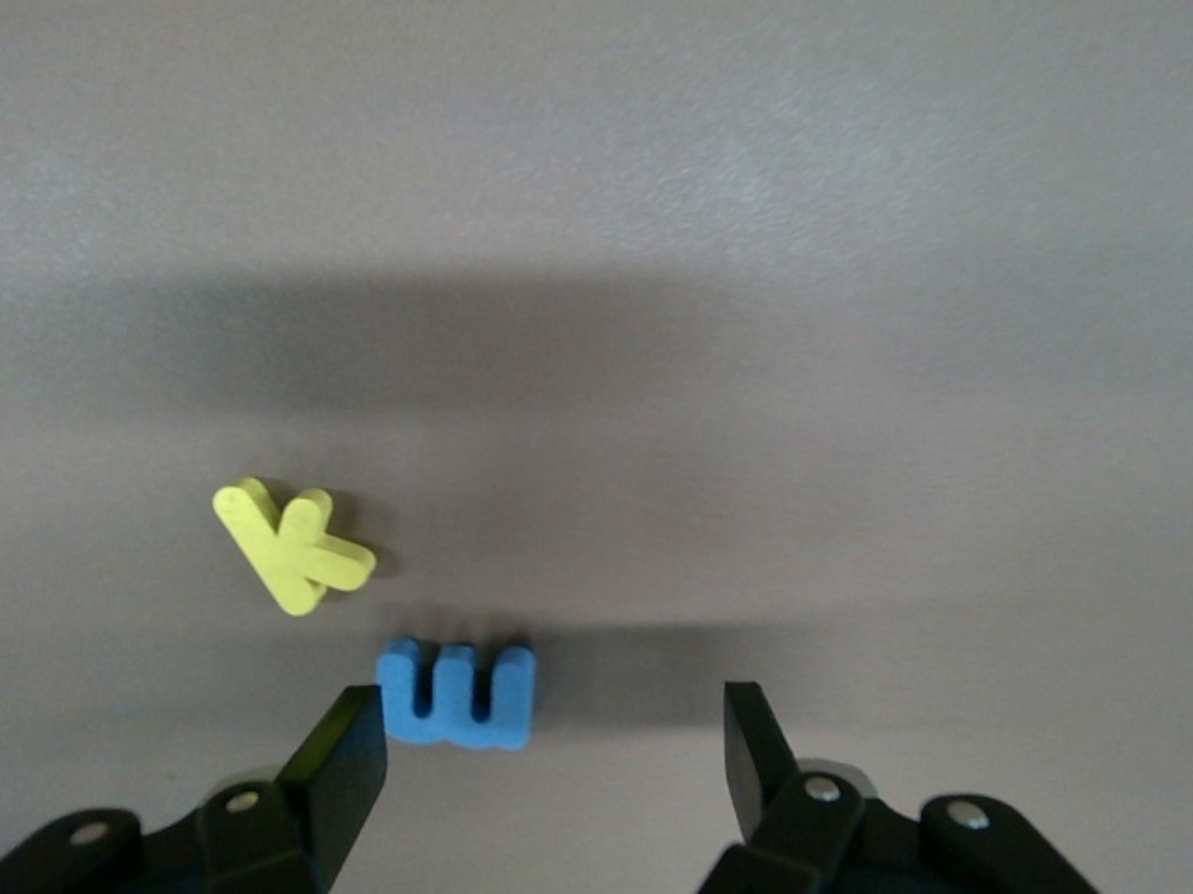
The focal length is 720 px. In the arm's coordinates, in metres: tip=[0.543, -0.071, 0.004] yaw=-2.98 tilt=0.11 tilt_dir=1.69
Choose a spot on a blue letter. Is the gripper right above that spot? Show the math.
Blue letter: at (455, 693)
Going straight down, the gripper lands at: (555, 684)
Gap right in the picture ≈ -0.023 m
Gap up in the picture ≈ 0.003 m
Picture right, in the arm's axes = (cos(yaw), sin(yaw)) = (cos(-2.98), sin(-2.98)) = (-0.987, -0.161)
Picture up, in the arm's axes = (-sin(yaw), cos(yaw)) = (0.161, -0.987)
Move = gap right · picture right + gap up · picture up = -0.023 · (-0.987, -0.161) + 0.003 · (0.161, -0.987) = (0.023, 0.001) m
Target = tip + move = (0.543, -0.071) + (0.023, 0.001) = (0.566, -0.070) m
Length of the move = √(0.023² + 0.001²) = 0.023 m
Lined up (within 0.02 m)? 0.023 ≥ 0.02, so no
